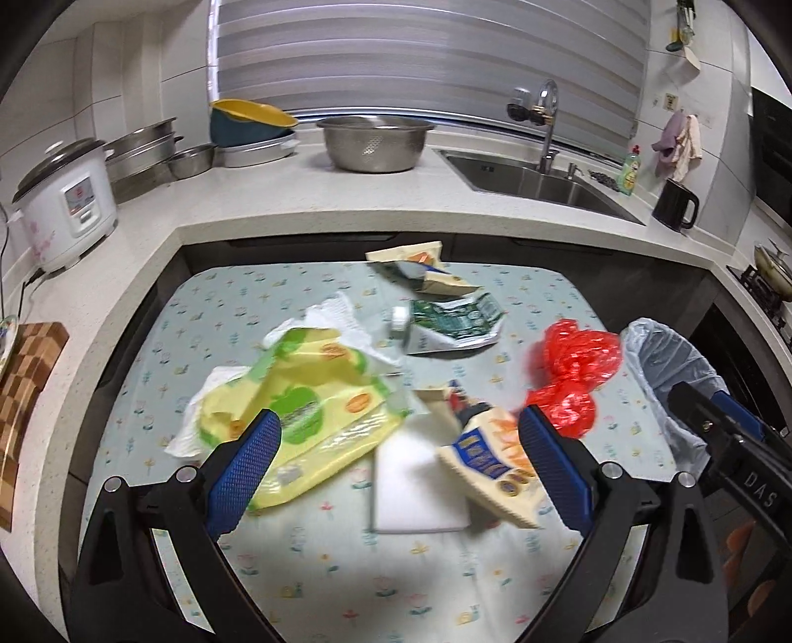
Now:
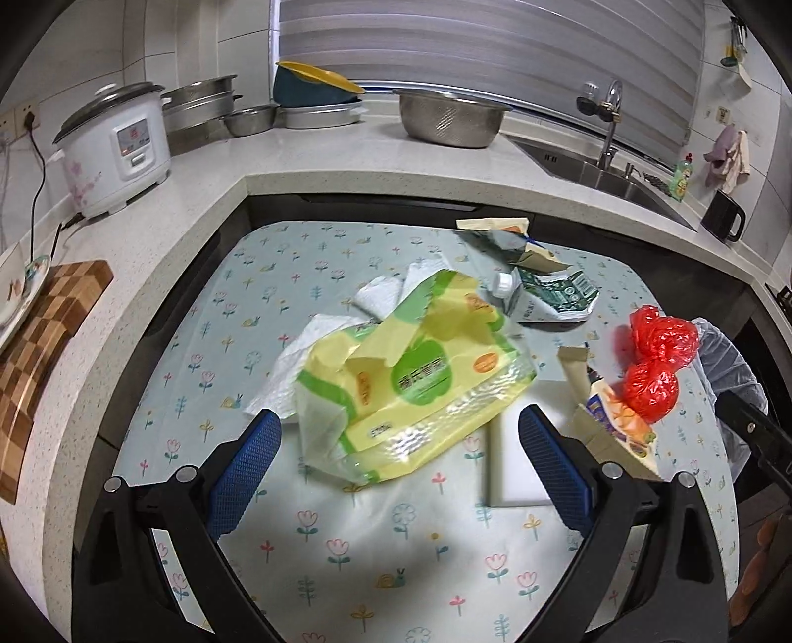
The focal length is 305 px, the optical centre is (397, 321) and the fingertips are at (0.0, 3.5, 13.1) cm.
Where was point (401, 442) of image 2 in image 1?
[277, 477]
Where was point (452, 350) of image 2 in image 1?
[324, 393]
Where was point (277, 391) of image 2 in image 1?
[184, 435]
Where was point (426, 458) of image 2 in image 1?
[301, 490]
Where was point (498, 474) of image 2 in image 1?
[374, 504]
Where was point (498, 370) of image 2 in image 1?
[370, 410]
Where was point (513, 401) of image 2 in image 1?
[386, 438]
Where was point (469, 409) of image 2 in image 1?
[340, 447]
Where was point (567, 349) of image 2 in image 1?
[425, 392]
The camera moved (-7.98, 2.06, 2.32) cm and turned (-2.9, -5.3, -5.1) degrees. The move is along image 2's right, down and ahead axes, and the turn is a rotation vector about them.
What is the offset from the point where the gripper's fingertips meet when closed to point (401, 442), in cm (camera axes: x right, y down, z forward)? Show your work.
In image 1: (277, 477)
Lens distortion: too large to triangulate
Depth by eye ≈ 17.6 cm
Right of the camera ≈ 0.3 cm
Down from the camera ≈ 7.5 cm
Offset = (right, down, depth) - fingertips = (0.3, 7.5, 17.6) - (0.0, 3.5, 13.1) = (0.3, 4.0, 4.5) cm
If I closed now, would that point be between the fingertips? no
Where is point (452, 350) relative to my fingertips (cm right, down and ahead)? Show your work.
In image 1: (324, 393)
Lens distortion: small
Corrected for the turn = (324, 393) rotated by (2.9, 5.3, 5.1) degrees = (349, 370)
Disparity in x = 349 - 452 = -103 px
Pixels from centre = 349 - 397 = -48 px
Depth = (focal length * move right - pixels from centre * move ahead) / disparity = (305 * (-7.98) - (-48) * 2.32) / (-103) = (-2433.9 - (-111.36)) / (-103) = -2322.54 / (-103) = 22.5 cm
Right of the camera ≈ 4.2 cm
Down from the camera ≈ 2.2 cm
Offset = (right, down, depth) - fingertips = (4.2, 2.2, 22.5) - (0.0, 3.5, 13.1) = (4.2, -1.3, 9.4) cm
If I closed now, would that point be between the fingertips? no
